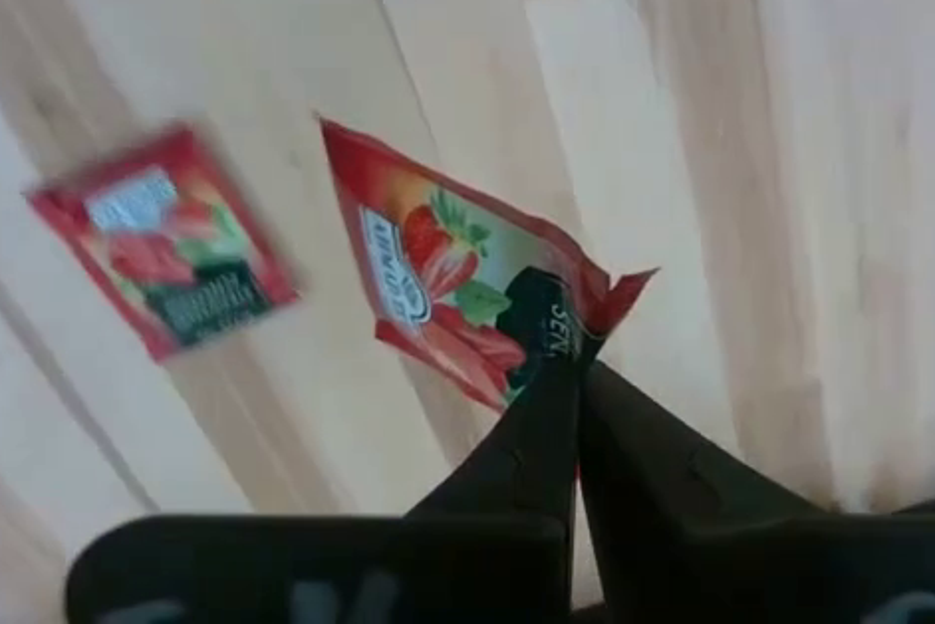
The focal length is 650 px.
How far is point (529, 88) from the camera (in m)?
0.228
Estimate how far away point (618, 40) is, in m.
0.224
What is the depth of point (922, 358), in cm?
29.4
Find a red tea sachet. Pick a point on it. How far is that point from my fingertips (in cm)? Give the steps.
Where the fingertips would meet: at (575, 380), depth ≈ 10.9 cm
Red tea sachet: at (145, 213), depth ≈ 22.7 cm
Forward = object depth - fingertip depth = 22.7 - 10.9 = 11.8 cm
Right of the fingertips ≈ -14.1 cm
Down from the fingertips ≈ -3.9 cm
Straight-line distance = √(forward² + right² + down²) = √(11.8² + (-14.1)² + (-3.9)²) = 18.8 cm
